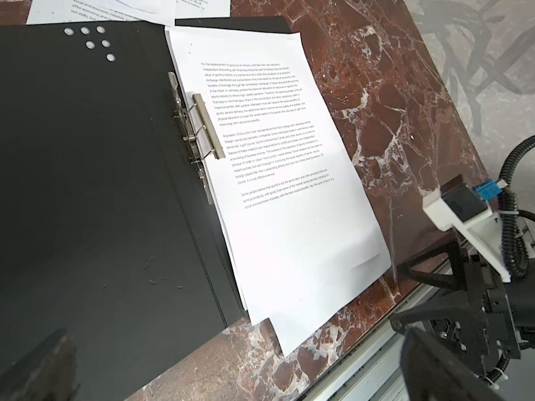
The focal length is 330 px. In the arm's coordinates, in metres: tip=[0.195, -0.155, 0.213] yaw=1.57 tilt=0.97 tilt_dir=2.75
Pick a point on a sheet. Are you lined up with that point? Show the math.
Sheet: pixel (303, 231)
Where the gripper would land if lowered vertically: (108, 325)
Offset right in the picture ≈ 0.201 m
Offset up in the picture ≈ 0.087 m
Picture right, in the arm's axes = (cos(yaw), sin(yaw)) = (cos(1.57), sin(1.57)) = (0.001, 1.000)
Picture up, in the arm's axes = (-sin(yaw), cos(yaw)) = (-1.000, 0.001)
Move = offset right × picture right + offset up × picture up = 0.201 × (0.001, 1.000) + 0.087 × (-1.000, 0.001) = (-0.087, 0.201) m
Target = tip + move = (0.195, -0.155) + (-0.087, 0.201) = (0.108, 0.046) m
Length of the move = √((-0.087)² + 0.201²) = 0.219 m
Lined up (within 0.02 m)? 0.219 ≥ 0.02, so no
